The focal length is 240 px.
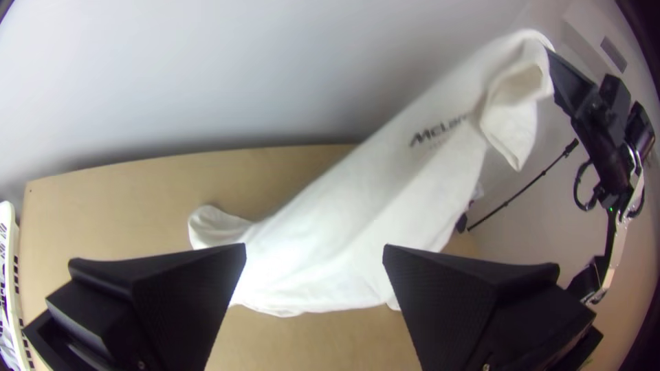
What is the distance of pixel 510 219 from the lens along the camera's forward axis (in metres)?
1.19

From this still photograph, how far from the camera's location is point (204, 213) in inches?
15.58

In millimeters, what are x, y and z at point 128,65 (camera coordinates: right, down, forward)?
(-360, -242, 306)

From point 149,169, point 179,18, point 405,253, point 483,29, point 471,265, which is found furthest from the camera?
point 483,29

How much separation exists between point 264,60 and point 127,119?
34.3cm

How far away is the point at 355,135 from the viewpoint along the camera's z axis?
858 millimetres

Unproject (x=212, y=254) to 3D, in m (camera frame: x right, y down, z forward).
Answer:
(-0.036, 0.023, 0.077)

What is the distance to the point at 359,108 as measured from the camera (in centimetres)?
73.5

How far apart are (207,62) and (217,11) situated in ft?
0.38

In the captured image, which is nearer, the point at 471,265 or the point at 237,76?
the point at 471,265

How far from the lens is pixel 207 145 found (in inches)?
23.31

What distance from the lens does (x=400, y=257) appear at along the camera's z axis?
0.09m

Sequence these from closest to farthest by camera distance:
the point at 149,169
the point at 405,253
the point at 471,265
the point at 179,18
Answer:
the point at 471,265 < the point at 405,253 < the point at 179,18 < the point at 149,169

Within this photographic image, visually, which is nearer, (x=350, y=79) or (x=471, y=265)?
(x=471, y=265)

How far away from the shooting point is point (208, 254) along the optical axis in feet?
0.25

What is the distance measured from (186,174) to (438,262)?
1.525 ft

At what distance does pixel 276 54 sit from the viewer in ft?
1.49

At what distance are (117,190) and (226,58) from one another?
0.34 m

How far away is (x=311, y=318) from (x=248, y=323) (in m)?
0.11

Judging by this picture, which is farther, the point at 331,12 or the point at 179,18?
the point at 331,12

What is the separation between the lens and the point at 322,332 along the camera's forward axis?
0.35 metres

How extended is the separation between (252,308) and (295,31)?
533mm

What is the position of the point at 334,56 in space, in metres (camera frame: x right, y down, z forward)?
(0.052, -0.329, 0.518)
